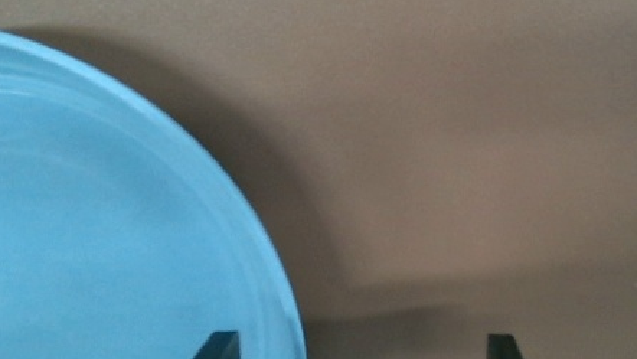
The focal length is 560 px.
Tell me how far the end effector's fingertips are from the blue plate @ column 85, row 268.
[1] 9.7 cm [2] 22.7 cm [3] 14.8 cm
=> 1
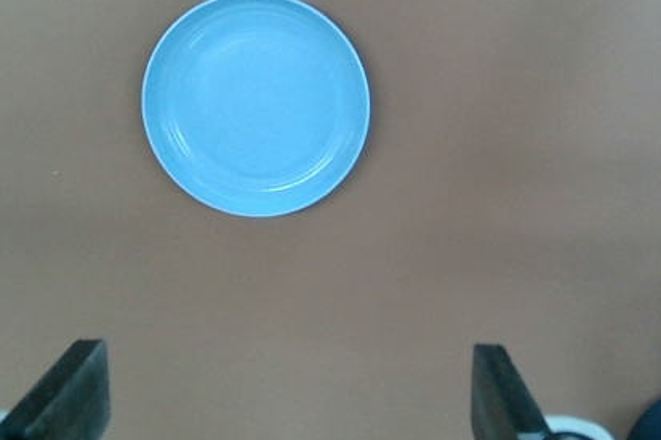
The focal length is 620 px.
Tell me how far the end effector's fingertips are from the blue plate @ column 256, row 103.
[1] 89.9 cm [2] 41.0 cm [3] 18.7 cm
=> 2
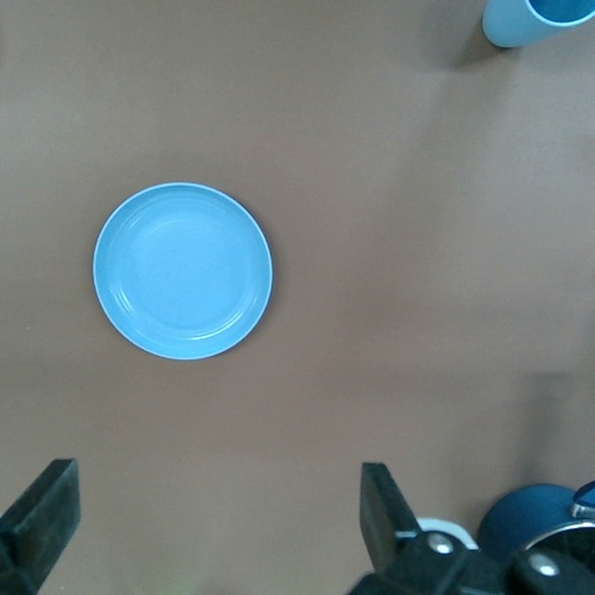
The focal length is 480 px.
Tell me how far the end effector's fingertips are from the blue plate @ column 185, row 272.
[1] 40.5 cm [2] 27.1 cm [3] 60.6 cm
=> 1
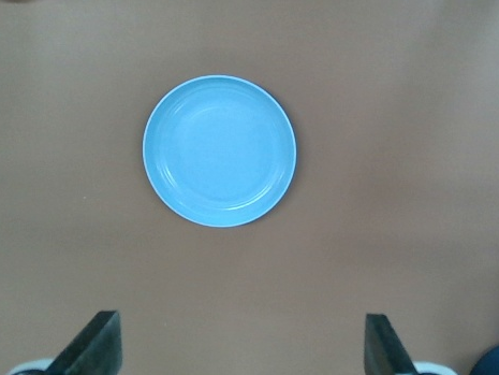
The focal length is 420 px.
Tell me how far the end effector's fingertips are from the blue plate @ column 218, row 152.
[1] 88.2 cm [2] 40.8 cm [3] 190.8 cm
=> 2
